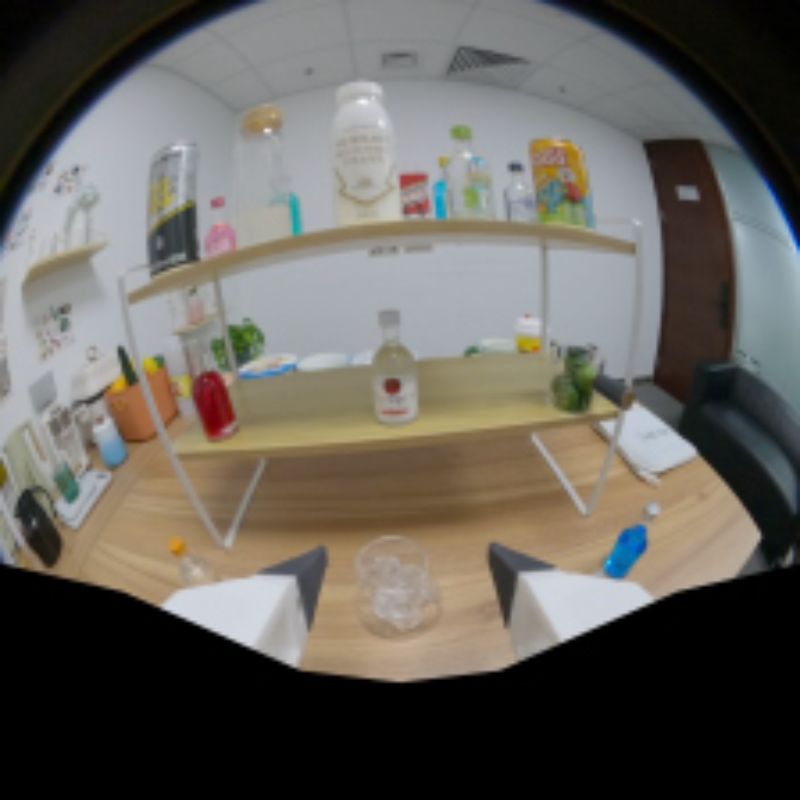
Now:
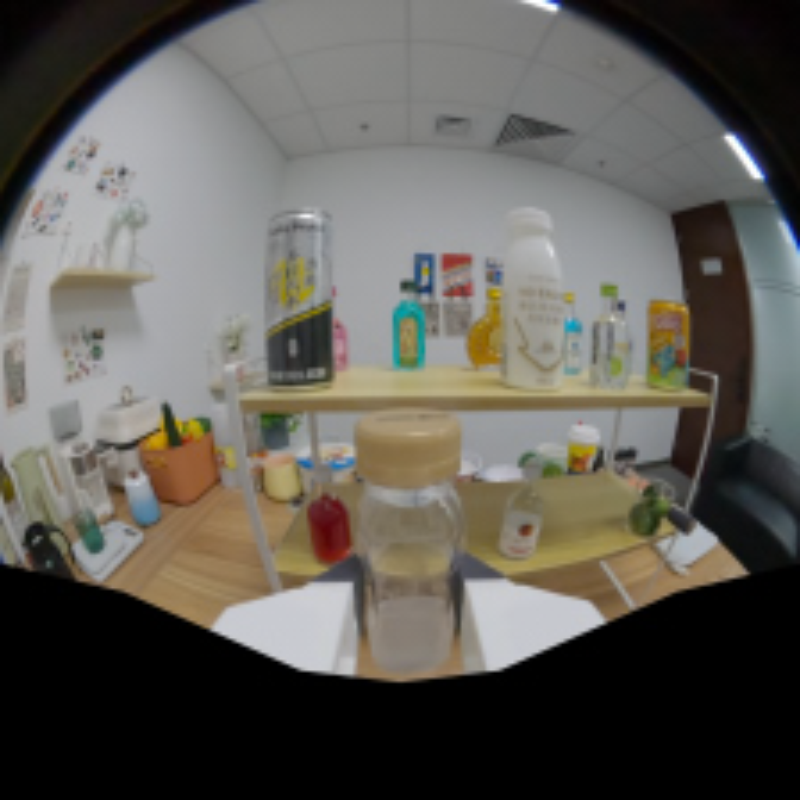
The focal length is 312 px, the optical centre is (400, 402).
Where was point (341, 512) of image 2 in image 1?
[217, 384]
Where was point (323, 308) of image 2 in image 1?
[184, 207]
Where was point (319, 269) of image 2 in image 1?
[180, 181]
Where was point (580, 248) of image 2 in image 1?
hidden
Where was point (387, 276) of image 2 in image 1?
hidden
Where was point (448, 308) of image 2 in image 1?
hidden
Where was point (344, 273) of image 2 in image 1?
hidden
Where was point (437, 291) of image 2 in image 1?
hidden
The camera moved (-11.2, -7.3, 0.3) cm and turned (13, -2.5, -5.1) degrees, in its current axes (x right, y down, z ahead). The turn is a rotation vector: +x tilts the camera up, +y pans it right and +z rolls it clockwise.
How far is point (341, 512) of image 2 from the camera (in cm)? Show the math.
Match in image 1: (217, 384)
Lens distortion: too large to triangulate
Estimated depth ≈ 26.4 cm
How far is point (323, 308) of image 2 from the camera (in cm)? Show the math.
Match in image 1: (184, 207)
Lens distortion: too large to triangulate
Estimated depth ≈ 22.1 cm
